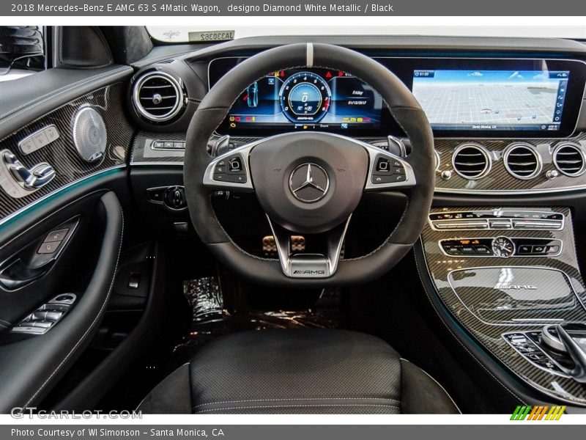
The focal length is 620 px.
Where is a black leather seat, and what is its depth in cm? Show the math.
Pixel: (299, 377)
Edges: (165, 379), (444, 390)
Span in the image = sqrt((444 - 165)**2 + (390 - 379)**2) = 279 px
Real span ~ 43.4 cm
Distance from the camera = focal length * real span / span in the image = 620 * 43.4 / 279 = 96.4 cm
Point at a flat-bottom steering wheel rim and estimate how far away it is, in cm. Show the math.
Pixel: (397, 109)
Edges: (186, 158), (432, 166)
Span in the image = sqrt((432 - 186)**2 + (166 - 158)**2) = 246 px
Real span ~ 37.7 cm
Distance from the camera = focal length * real span / span in the image = 620 * 37.7 / 246 = 95.0 cm
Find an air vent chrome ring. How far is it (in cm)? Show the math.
Pixel: (158, 97)
Edges: (135, 83), (180, 110)
Span in the image = sqrt((180 - 135)**2 + (110 - 83)**2) = 52 px
Real span ~ 10.4 cm
Distance from the camera = focal length * real span / span in the image = 620 * 10.4 / 52 = 124.0 cm
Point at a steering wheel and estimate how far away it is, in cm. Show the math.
Pixel: (308, 175)
Edges: (185, 173), (434, 177)
Span in the image = sqrt((434 - 185)**2 + (177 - 173)**2) = 249 px
Real span ~ 38.4 cm
Distance from the camera = focal length * real span / span in the image = 620 * 38.4 / 249 = 95.6 cm
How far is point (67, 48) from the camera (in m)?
1.207
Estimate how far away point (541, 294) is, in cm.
110.1
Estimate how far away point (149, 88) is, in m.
1.220
